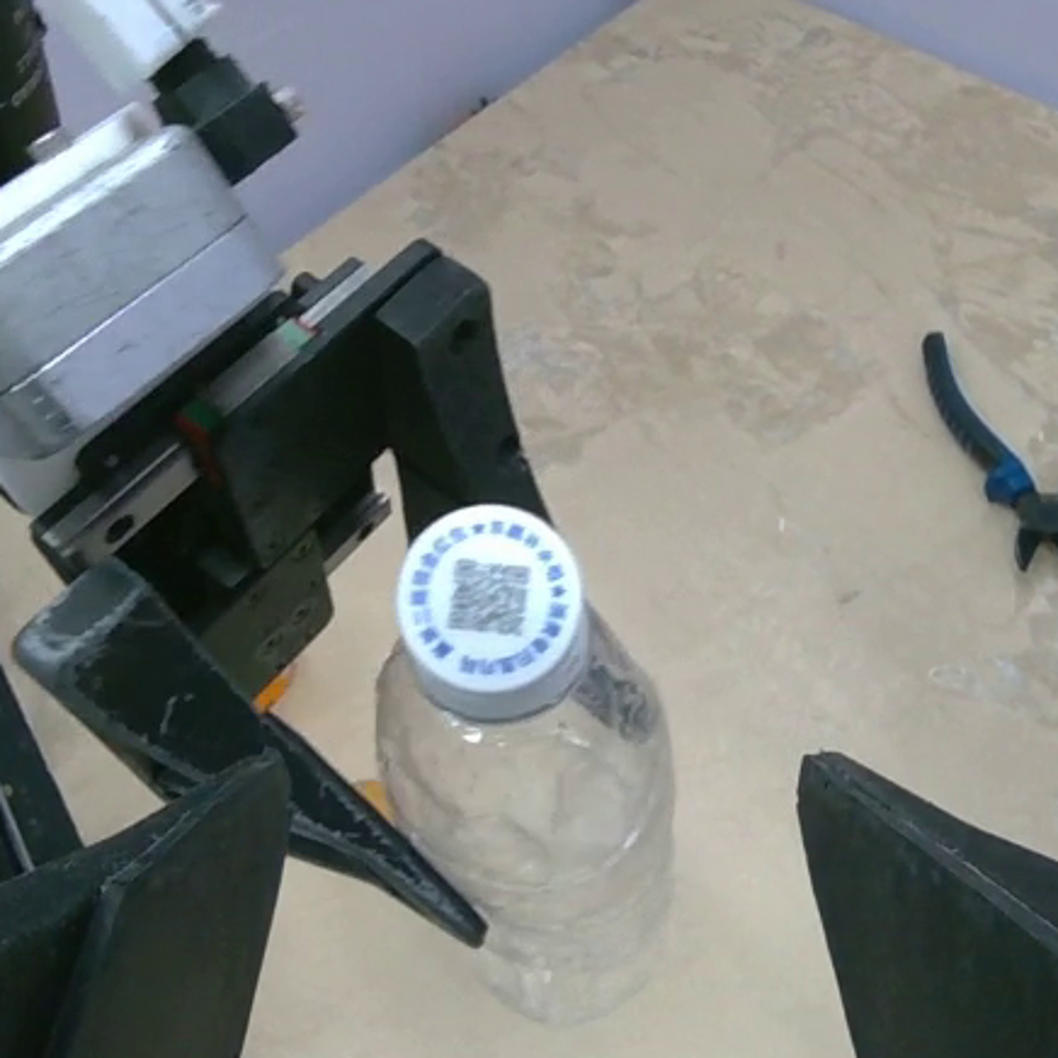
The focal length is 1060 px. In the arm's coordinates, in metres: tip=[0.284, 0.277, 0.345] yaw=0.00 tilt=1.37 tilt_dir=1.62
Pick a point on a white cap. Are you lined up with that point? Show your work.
White cap: pixel (493, 632)
Spot straight below the gripper: below the picture
Gap right in the picture ≈ -0.007 m
Gap up in the picture ≈ 0.024 m
Picture right, in the arm's axes = (cos(yaw), sin(yaw)) = (cos(0.00), sin(0.00)) = (1.000, 0.000)
Picture up, in the arm's axes = (-sin(yaw), cos(yaw)) = (0.000, 1.000)
Move = gap right * picture right + gap up * picture up = -0.007 * (1.000, 0.000) + 0.024 * (0.000, 1.000) = (-0.007, 0.024) m
New position = tip + move = (0.284, 0.277) + (-0.007, 0.024) = (0.277, 0.301) m
Distance to move = sqrt((-0.007)^2 + 0.024^2) = 0.025 m
Lined up (within 0.02 m)? 0.025 >= 0.02, so no
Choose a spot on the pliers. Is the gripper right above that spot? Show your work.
Pliers: pixel (1044, 510)
Spot straight below the gripper: below the picture
Gap right in the picture ≈ 0.164 m
Gap up in the picture ≈ 0.231 m
Picture right, in the arm's axes = (cos(yaw), sin(yaw)) = (cos(0.00), sin(0.00)) = (1.000, 0.000)
Picture up, in the arm's axes = (-sin(yaw), cos(yaw)) = (0.000, 1.000)
Move = gap right * picture right + gap up * picture up = 0.164 * (1.000, 0.000) + 0.231 * (0.000, 1.000) = (0.164, 0.231) m
New position = tip + move = (0.284, 0.277) + (0.164, 0.231) = (0.448, 0.508) m
Distance to move = sqrt(0.164^2 + 0.231^2) = 0.283 m
Lined up (within 0.02 m)? 0.283 >= 0.02, so no
